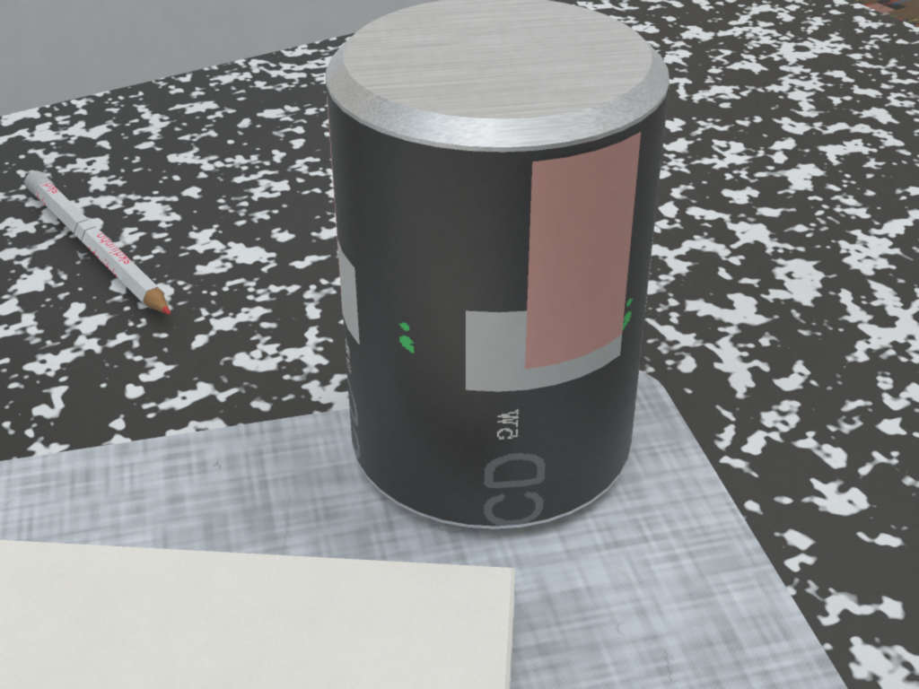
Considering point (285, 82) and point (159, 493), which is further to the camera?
point (285, 82)

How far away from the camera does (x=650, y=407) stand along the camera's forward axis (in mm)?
336

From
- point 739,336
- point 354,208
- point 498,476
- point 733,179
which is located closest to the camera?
point 354,208

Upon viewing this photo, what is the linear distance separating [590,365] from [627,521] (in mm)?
50

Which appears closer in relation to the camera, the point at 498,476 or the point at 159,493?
the point at 498,476

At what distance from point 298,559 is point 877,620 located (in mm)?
132

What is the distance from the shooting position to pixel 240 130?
48.1 centimetres

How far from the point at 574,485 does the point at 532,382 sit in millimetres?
37

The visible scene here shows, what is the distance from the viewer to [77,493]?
30.9 centimetres

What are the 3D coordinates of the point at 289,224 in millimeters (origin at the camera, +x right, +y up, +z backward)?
(-59, 42, -422)

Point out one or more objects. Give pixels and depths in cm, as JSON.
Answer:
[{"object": "can", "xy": [494, 251], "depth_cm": 24.6}]

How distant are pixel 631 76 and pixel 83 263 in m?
0.223

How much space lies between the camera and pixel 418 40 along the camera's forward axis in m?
0.265

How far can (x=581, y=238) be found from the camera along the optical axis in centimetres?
24.9

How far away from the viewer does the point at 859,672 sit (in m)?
0.265

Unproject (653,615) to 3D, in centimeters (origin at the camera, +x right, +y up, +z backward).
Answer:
(4.4, -6.2, -27.5)

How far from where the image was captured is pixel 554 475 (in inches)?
11.25

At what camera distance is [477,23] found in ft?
0.894
